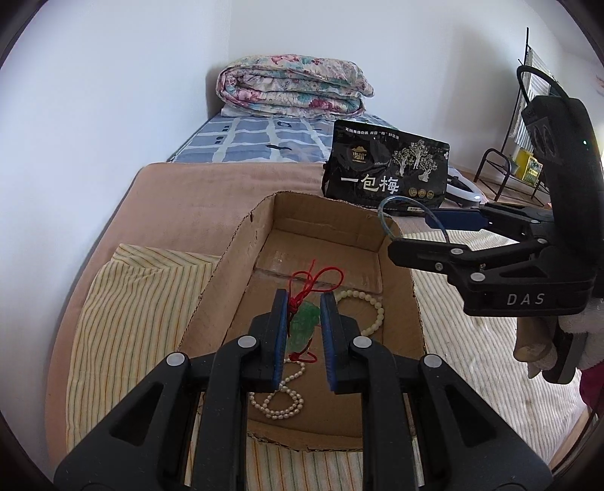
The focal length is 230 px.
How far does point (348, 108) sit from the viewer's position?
1.012 m

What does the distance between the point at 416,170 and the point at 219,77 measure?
0.893 meters

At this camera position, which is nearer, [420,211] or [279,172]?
[420,211]

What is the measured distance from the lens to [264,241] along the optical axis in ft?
0.983

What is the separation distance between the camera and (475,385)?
17.0cm

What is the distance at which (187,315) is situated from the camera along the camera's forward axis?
8.20 inches

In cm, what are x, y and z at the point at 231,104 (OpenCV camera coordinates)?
(-32.1, -60.7, 89.7)

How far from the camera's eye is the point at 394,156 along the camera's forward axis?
370mm

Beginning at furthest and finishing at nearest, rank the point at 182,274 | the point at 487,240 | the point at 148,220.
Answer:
the point at 487,240 > the point at 148,220 > the point at 182,274

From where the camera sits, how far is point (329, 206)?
296mm

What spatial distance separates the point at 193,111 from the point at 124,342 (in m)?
0.836

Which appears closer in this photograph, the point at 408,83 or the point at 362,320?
the point at 362,320

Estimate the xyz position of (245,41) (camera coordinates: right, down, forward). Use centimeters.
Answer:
(-35.4, -122.1, 103.1)

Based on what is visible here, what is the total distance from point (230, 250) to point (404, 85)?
5.840 feet

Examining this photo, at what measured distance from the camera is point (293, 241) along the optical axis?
310mm

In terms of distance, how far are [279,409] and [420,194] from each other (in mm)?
402

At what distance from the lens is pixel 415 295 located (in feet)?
0.631

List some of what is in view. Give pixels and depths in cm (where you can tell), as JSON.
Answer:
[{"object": "open cardboard box", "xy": [233, 271], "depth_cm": 21.6}, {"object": "striped cloth", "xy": [136, 303], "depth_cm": 20.5}, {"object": "cream bead bracelet", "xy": [372, 307]}, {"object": "green jade pendant", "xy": [304, 323], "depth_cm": 11.7}, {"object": "black snack bag", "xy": [384, 170], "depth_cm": 37.8}, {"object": "red cord", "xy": [318, 279]}]
